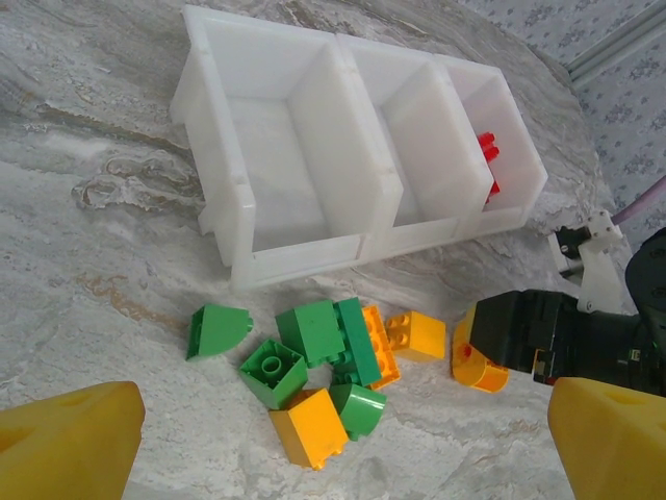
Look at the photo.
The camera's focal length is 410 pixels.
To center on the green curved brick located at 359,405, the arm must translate right.
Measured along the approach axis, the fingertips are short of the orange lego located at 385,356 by eight inches.
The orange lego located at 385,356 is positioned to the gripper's right.
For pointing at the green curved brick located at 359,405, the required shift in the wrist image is down.
